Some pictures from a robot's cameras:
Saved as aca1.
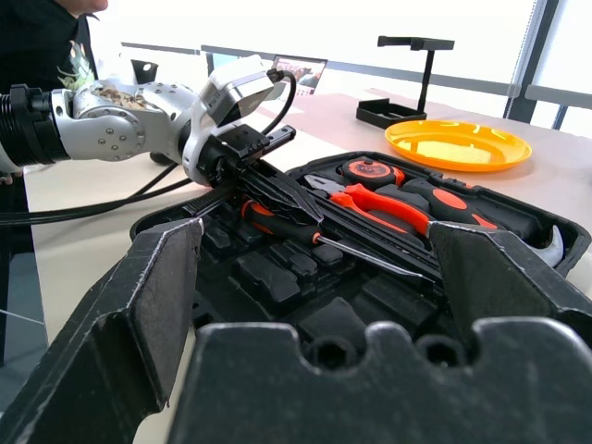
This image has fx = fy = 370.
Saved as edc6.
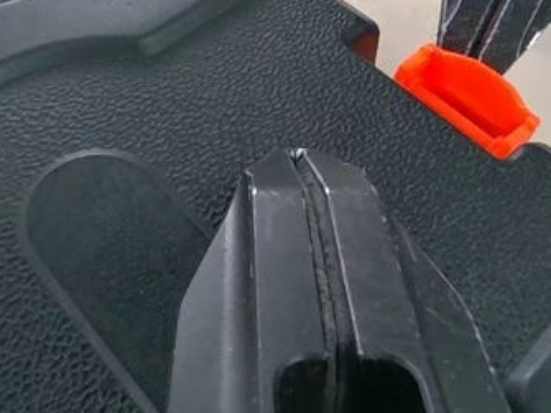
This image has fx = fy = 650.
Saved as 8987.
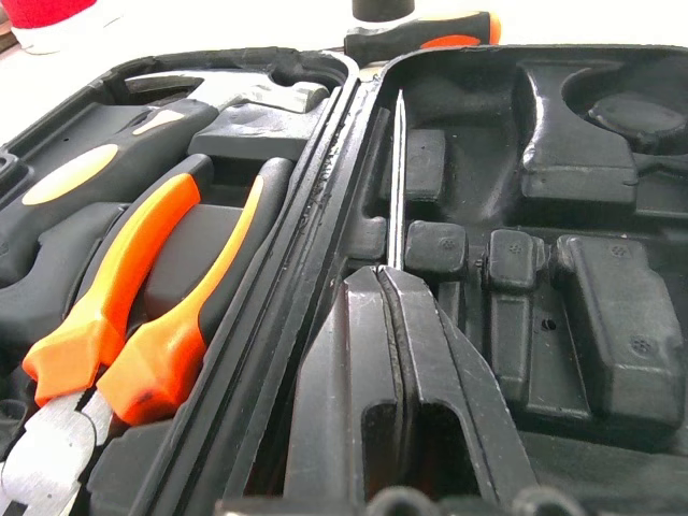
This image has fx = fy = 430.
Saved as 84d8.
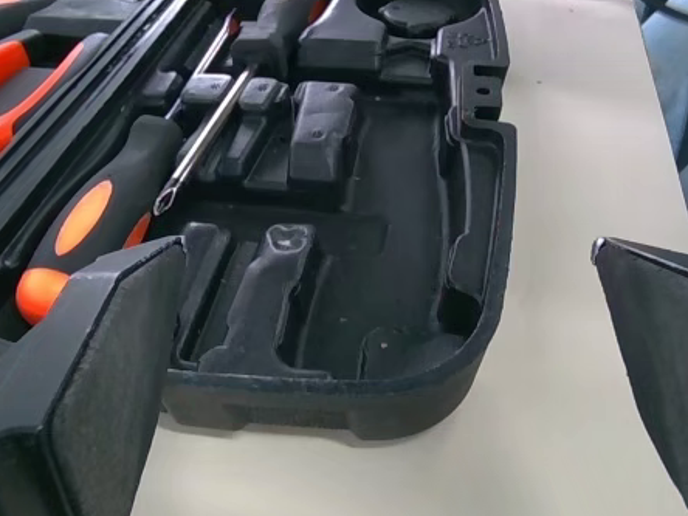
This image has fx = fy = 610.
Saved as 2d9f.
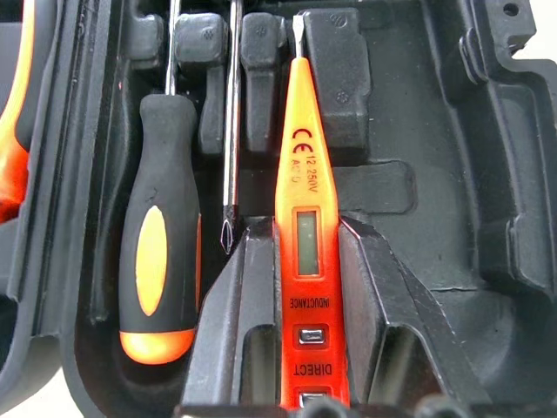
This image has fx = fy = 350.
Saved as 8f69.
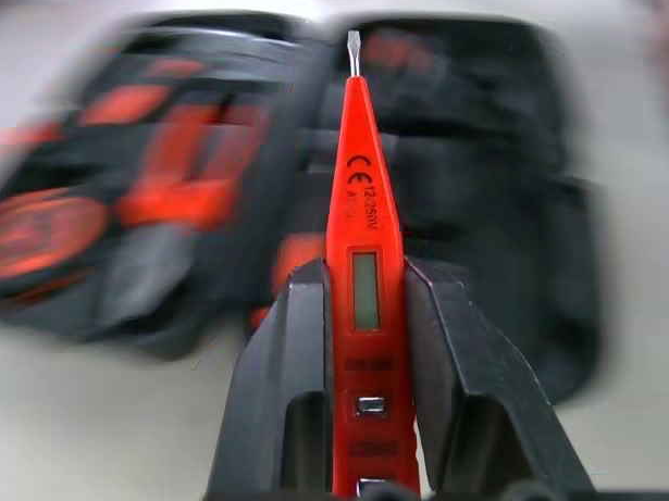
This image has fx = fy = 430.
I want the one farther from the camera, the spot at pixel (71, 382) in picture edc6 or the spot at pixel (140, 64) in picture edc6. The spot at pixel (140, 64) in picture edc6
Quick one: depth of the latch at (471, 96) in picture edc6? Around 12.7 cm
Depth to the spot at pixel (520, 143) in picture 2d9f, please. Around 10.0 cm
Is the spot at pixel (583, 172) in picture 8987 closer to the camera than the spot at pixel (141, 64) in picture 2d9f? No
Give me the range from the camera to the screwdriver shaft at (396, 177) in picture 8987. Around 15.1 cm
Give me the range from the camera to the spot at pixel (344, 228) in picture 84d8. Around 19.2 cm
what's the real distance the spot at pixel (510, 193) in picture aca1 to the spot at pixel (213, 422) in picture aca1 Around 45.3 cm
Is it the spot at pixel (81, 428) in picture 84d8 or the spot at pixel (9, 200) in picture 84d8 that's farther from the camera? The spot at pixel (9, 200) in picture 84d8
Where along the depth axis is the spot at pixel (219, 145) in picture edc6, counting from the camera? Around 11.0 cm
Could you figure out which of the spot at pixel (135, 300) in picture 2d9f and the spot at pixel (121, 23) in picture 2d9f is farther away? The spot at pixel (121, 23) in picture 2d9f
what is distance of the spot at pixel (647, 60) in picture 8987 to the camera Around 17.5 cm
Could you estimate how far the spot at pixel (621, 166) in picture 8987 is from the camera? Around 13.7 cm
